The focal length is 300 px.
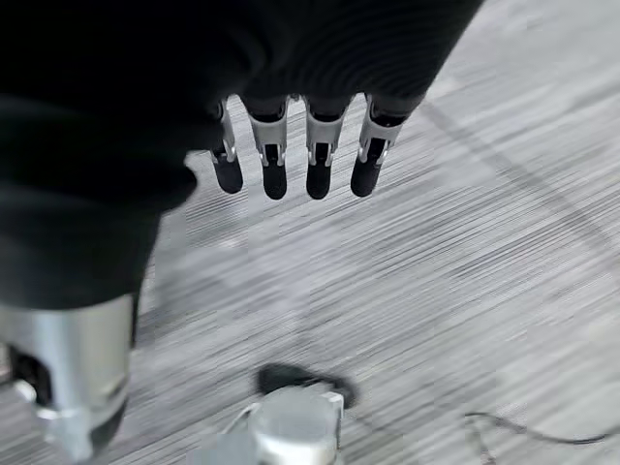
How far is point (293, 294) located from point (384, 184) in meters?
0.295

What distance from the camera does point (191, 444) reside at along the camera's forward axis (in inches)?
20.12

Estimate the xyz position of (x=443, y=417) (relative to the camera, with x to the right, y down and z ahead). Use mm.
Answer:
(250, 287, 518)

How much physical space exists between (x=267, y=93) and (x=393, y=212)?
1.761ft

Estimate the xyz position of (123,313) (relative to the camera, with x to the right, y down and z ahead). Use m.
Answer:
(-0.050, 0.019, 0.090)

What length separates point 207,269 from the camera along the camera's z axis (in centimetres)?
59.3

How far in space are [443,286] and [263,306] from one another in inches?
13.33

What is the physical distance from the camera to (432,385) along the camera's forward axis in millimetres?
531

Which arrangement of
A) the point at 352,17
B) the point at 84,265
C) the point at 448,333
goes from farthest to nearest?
1. the point at 448,333
2. the point at 352,17
3. the point at 84,265

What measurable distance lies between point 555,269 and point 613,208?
189 millimetres

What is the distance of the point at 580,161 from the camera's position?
0.630 metres

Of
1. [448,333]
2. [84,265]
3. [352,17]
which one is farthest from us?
[448,333]

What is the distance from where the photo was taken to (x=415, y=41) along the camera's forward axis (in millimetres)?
105

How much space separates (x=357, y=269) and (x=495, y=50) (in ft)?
2.046

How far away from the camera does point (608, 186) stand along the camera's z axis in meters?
0.613

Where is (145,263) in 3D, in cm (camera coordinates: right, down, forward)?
(-4.7, 0.5, 9.7)

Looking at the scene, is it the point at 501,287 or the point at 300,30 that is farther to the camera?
the point at 501,287

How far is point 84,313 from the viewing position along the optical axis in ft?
0.236

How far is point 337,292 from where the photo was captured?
57.6 cm

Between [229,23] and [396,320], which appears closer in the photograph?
[229,23]

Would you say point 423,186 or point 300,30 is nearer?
point 300,30

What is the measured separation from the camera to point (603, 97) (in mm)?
671

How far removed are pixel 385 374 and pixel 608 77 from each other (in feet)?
2.773
